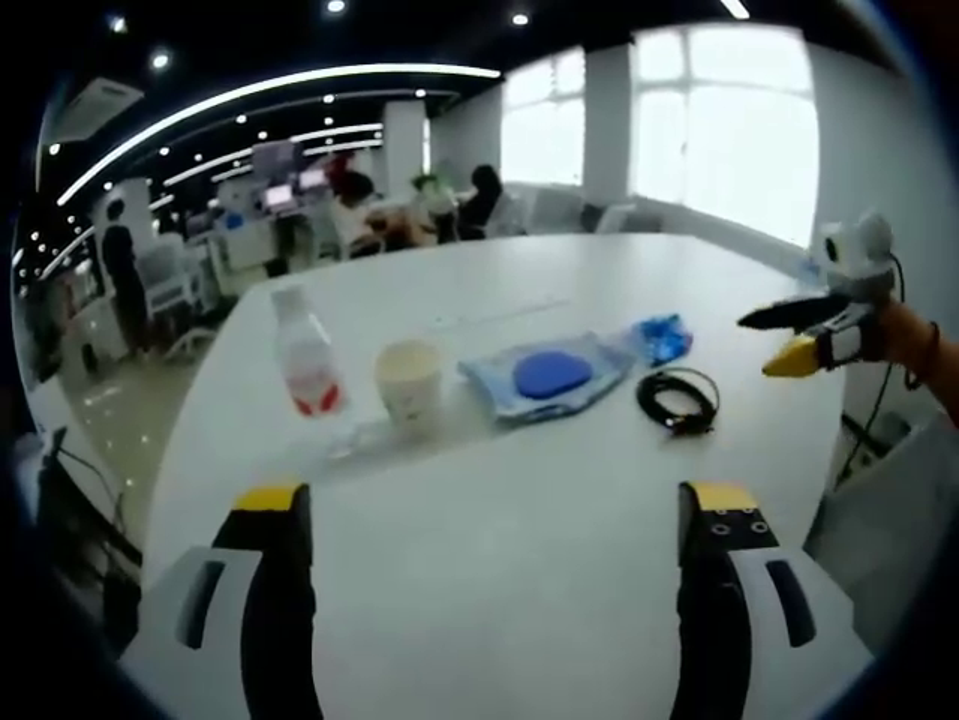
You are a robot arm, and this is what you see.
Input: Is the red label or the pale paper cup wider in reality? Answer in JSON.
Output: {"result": "pale paper cup"}
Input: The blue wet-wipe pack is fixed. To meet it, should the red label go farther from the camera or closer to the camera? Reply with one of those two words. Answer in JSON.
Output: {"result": "farther"}
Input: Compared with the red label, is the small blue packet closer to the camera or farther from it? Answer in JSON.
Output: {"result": "farther"}
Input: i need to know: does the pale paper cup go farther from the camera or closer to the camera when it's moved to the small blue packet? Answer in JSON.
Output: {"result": "farther"}
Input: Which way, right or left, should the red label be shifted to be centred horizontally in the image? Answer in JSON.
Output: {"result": "right"}
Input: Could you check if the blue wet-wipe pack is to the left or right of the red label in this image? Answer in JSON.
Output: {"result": "right"}
